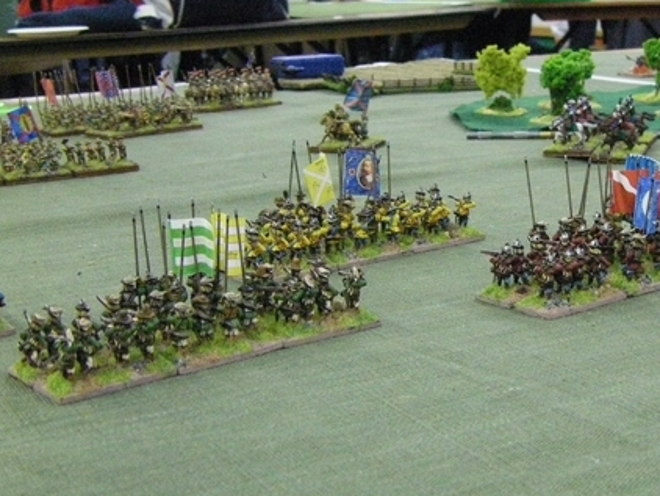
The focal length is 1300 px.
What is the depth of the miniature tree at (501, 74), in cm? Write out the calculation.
Edge pixels: (497, 45), (497, 113)
Real size ~ 5.4 cm
Size in pixels = 113 - 45 = 68 px
Depth = focal length * real size / size in pixels = 1300 * 5.4 / 68 = 103.2 cm
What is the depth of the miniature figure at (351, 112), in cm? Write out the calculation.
Edge pixels: (354, 80), (354, 147)
Real size ~ 4.5 cm
Size in pixels = 147 - 80 = 67 px
Depth = focal length * real size / size in pixels = 1300 * 4.5 / 67 = 87.3 cm
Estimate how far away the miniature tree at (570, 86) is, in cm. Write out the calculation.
Edge pixels: (559, 52), (559, 115)
Real size ~ 4.8 cm
Size in pixels = 115 - 52 = 63 px
Depth = focal length * real size / size in pixels = 1300 * 4.8 / 63 = 99.0 cm
